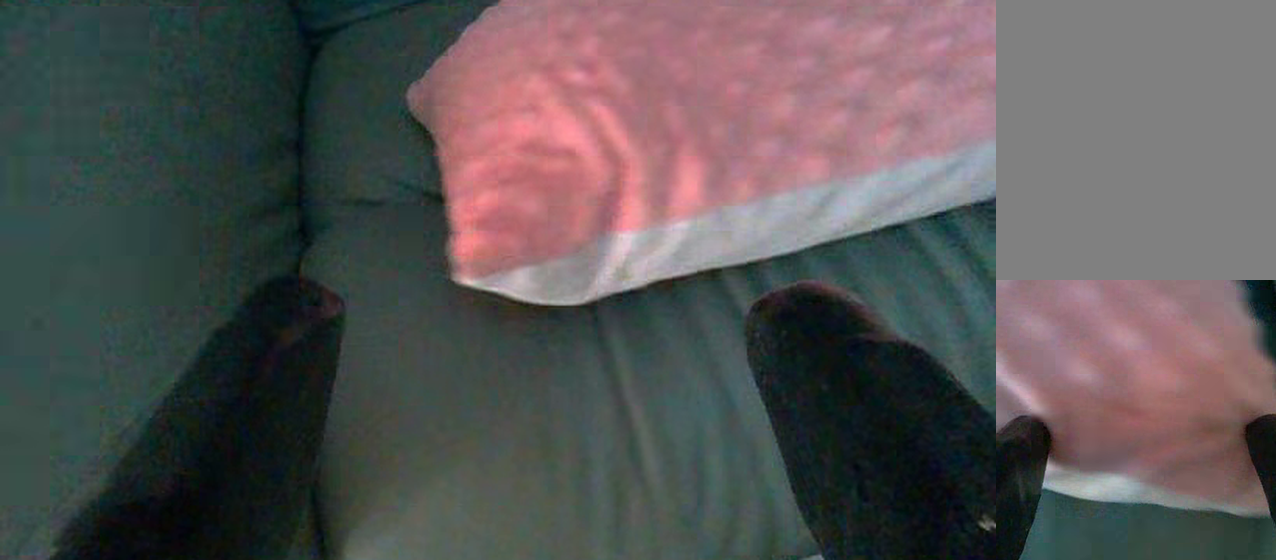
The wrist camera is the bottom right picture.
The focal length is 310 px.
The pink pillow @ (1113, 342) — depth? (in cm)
9.9 cm
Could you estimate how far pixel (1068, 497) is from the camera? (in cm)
10.5 cm
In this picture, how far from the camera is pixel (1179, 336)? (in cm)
10.3 cm
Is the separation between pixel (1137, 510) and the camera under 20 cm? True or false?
true
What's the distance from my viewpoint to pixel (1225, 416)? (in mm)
98 mm
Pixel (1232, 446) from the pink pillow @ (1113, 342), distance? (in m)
0.052 m
